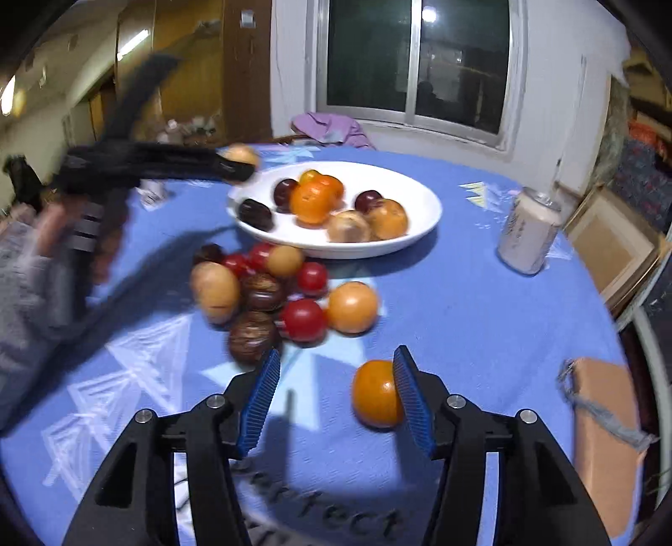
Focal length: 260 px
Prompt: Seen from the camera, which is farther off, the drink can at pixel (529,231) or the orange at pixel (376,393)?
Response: It's the drink can.

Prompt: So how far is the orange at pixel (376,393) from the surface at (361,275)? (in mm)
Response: About 133 mm.

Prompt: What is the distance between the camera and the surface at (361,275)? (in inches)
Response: Roughly 9.3 in.

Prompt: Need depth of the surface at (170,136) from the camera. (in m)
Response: Around 1.000 m.

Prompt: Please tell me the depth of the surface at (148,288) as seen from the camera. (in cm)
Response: The depth is 21.7 cm.

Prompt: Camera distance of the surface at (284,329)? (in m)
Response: 0.175 m or so.

